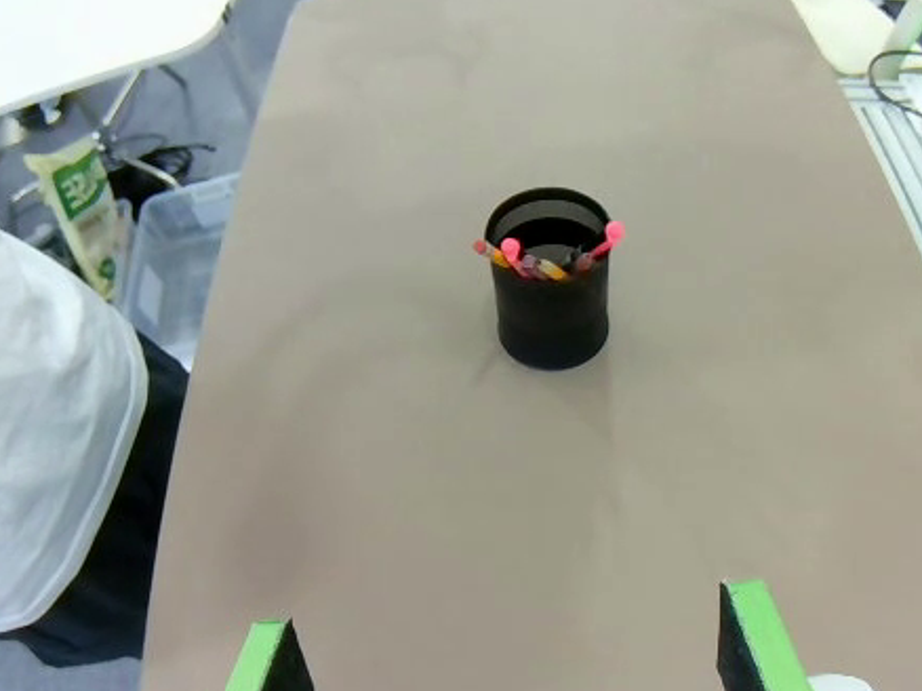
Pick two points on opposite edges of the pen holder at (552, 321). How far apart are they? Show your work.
Physical size ≈ 12.3 cm
Edge pixels: (544, 190), (554, 369)
Size in the image = √((554 − 544)² + (369 − 190)²) = 179 px
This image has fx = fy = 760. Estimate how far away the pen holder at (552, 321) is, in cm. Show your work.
Depth = focal length × physical size ÷ size in the image = 760 × 12.3 ÷ 179 = 52.2 cm
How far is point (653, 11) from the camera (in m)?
0.765
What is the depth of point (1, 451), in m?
0.525
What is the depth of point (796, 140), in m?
0.642
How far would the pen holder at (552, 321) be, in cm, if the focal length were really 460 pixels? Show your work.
Depth = focal length × physical size ÷ size in the image = 460 × 12.3 ÷ 179 = 31.6 cm
